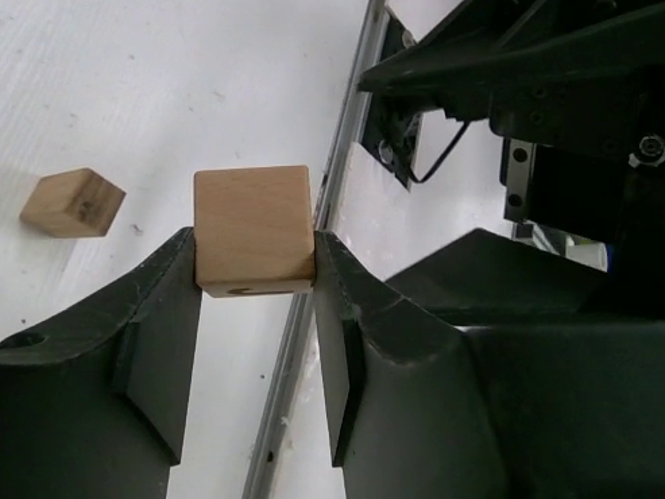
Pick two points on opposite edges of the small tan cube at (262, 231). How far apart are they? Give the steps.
True size ~ 2.9 cm
Edge pixels: (196, 235), (312, 228)
Size in the image = sqrt((312 - 196)**2 + (235 - 228)**2) = 116 px
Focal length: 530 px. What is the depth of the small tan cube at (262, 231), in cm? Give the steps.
Distance from the camera = focal length * true size / size in the image = 530 * 2.9 / 116 = 13.2 cm
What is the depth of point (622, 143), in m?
0.174
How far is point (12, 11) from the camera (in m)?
0.332
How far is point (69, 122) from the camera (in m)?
0.353
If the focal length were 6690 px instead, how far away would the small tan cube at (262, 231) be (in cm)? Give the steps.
Distance from the camera = focal length * true size / size in the image = 6690 * 2.9 / 116 = 167.2 cm
